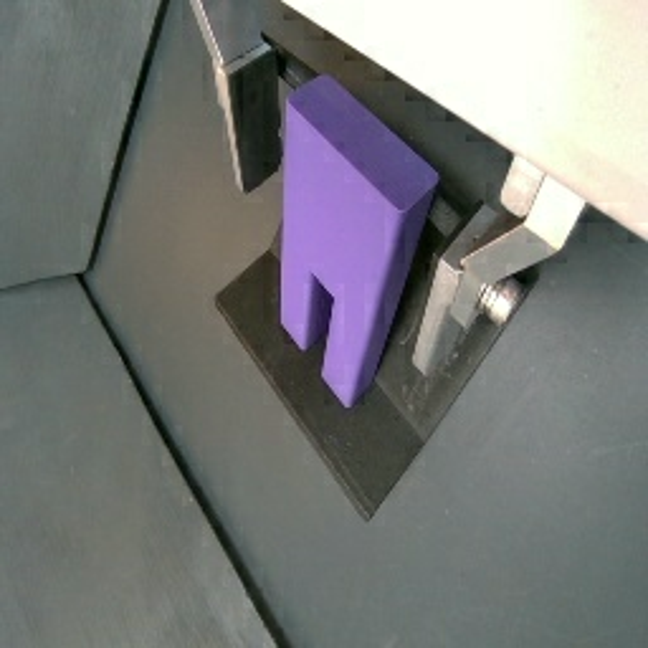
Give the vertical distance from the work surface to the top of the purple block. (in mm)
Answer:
81
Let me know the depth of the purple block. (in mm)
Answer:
125
